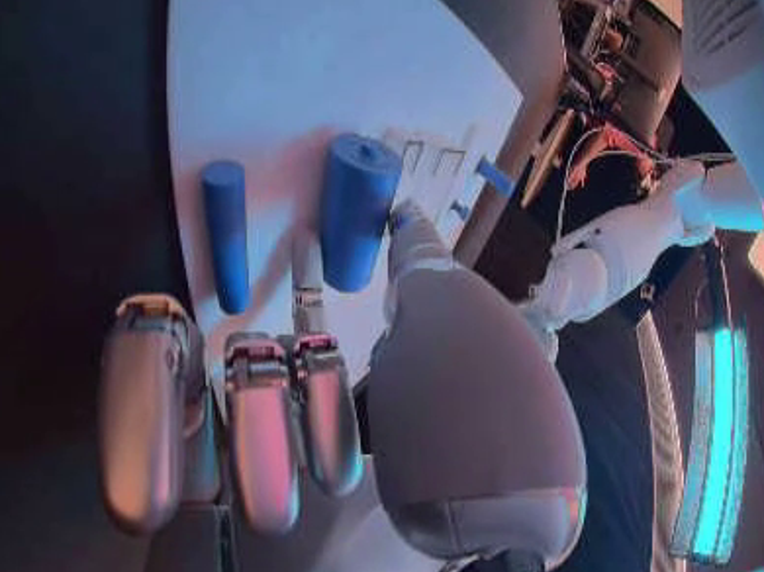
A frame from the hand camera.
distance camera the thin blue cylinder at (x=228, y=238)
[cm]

The depth is 8.0 centimetres.

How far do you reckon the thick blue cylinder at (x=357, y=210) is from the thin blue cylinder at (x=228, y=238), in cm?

approx 5.5 centimetres

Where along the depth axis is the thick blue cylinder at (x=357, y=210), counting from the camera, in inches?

It's about 4.4 inches away.

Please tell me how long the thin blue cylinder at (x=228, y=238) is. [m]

around 0.048 metres

